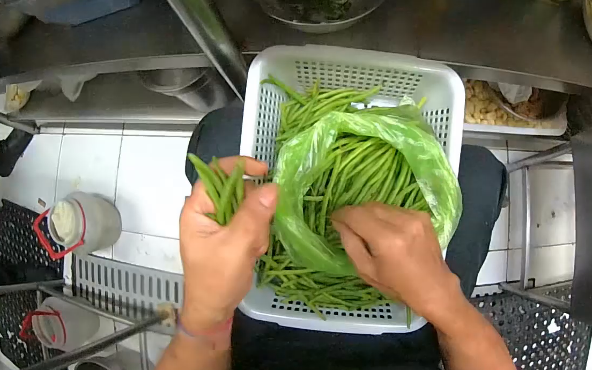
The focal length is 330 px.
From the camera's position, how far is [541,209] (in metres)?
0.779

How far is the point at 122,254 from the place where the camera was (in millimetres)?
895

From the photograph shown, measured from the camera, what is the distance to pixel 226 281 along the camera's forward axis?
0.240 meters

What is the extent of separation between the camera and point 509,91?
1.667ft

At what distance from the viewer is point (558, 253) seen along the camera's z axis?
2.442 feet

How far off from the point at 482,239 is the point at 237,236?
0.330 m

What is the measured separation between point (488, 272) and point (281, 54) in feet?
2.631

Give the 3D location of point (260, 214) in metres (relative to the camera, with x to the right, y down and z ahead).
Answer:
(-0.026, 0.022, 0.242)

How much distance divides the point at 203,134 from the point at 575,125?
0.769 metres

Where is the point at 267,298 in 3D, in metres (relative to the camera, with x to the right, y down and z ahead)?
(-0.041, 0.157, 0.438)

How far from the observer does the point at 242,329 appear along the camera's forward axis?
16.05 inches

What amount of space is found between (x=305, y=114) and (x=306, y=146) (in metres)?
0.120

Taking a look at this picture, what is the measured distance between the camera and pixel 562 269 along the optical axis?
727mm

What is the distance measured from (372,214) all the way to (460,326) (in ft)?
0.548

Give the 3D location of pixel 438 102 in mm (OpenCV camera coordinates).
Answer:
(188, -107, 401)

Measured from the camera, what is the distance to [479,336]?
12.24 inches

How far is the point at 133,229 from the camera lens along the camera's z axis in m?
0.918
